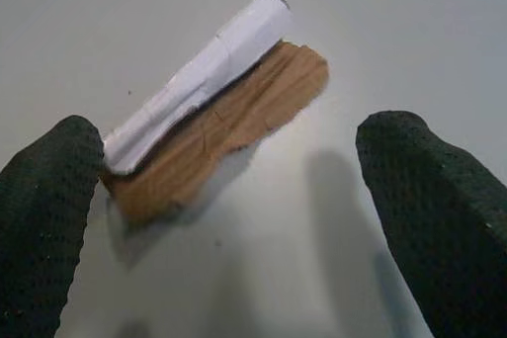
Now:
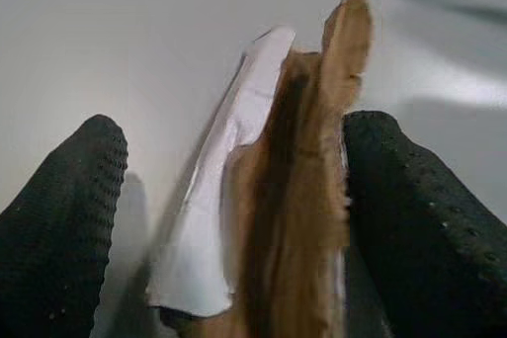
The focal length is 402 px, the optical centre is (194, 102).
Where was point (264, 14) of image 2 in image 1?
out of view
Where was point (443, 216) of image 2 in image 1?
on the gripper
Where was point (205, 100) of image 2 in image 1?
out of view
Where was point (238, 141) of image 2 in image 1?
moved
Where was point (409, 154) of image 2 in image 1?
on the gripper
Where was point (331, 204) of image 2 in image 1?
moved
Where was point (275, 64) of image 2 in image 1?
moved
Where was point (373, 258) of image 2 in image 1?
on the gripper
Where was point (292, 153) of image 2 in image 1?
on the gripper
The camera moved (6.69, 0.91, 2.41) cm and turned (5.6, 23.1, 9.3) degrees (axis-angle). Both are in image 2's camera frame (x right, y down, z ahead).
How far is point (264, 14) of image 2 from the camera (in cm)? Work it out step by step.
In image 1: out of view, so can't triangulate
Depth by eye ≈ 17.2 cm
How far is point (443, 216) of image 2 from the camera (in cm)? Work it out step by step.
In image 1: it moves with the camera, so can't triangulate
Depth by eye ≈ 6.1 cm
